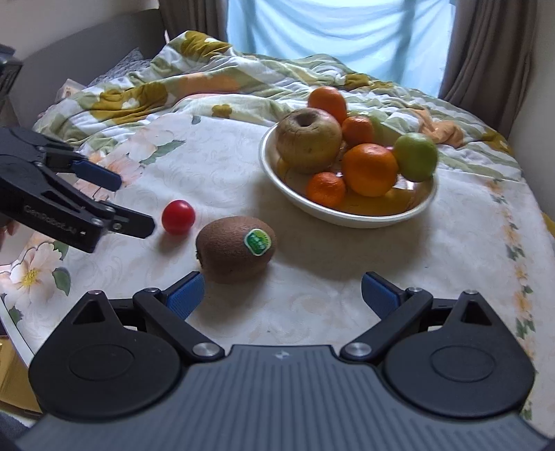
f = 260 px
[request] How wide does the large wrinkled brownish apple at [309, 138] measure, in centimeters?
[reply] Something like 6.4 centimeters.
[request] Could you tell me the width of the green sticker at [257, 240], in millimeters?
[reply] Around 19 millimeters, I'd say.
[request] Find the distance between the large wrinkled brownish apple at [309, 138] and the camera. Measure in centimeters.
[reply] Looks like 23.3 centimeters.
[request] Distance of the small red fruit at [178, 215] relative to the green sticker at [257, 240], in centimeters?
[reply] They're about 8.2 centimeters apart.
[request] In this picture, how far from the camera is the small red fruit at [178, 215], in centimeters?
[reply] Somewhere near 21.5 centimeters.
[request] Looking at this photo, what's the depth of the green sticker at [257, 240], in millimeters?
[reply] About 183 millimeters.
